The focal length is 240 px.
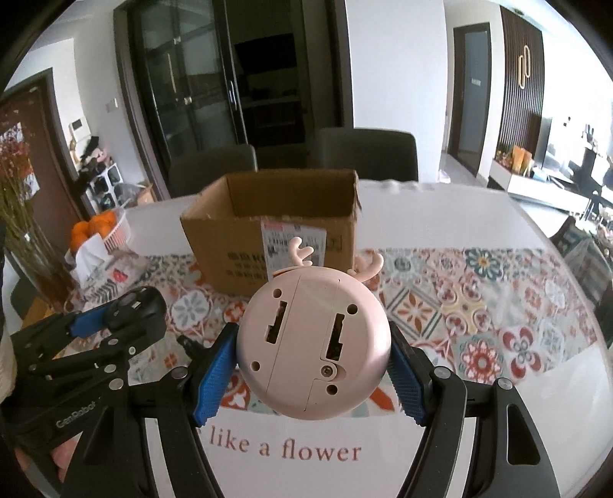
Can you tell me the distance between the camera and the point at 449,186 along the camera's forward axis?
61.0cm

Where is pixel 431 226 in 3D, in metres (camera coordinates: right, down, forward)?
(0.272, -0.083, 0.474)

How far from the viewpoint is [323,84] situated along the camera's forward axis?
122.4 cm

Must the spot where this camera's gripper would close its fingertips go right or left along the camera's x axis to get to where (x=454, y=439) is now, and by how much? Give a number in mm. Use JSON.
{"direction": "right", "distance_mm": 38}

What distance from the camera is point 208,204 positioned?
35.2 centimetres

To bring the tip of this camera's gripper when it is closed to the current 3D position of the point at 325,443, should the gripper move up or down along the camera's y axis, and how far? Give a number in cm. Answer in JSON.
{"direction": "down", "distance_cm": 17.0}

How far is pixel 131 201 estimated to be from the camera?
1431 mm

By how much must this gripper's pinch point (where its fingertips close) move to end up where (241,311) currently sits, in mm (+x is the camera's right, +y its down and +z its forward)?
(-109, 39, 231)

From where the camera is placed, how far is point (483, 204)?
53.2cm

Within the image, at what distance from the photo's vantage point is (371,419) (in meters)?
0.229

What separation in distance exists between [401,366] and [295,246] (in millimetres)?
97

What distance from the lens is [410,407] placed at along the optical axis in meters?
0.070

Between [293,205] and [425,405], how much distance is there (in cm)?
37.8

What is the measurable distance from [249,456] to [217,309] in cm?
23.7

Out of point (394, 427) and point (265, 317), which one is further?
point (394, 427)

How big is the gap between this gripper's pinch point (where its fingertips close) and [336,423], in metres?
0.185

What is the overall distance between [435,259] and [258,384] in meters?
0.410

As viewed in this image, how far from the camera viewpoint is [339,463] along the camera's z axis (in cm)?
19.4

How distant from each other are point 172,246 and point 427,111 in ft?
4.991

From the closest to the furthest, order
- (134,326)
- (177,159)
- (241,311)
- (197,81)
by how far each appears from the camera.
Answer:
1. (134,326)
2. (241,311)
3. (177,159)
4. (197,81)

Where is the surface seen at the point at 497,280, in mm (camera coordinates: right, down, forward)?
(358, 31, 346)

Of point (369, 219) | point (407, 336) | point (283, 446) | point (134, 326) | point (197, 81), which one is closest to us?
point (134, 326)

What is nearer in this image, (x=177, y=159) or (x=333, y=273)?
(x=333, y=273)

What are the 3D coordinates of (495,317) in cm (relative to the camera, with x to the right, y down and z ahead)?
(30.6, 8.9, 29.4)

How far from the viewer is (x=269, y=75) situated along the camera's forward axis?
1.266 metres

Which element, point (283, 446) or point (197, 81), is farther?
point (197, 81)

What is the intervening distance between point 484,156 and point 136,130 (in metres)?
3.499
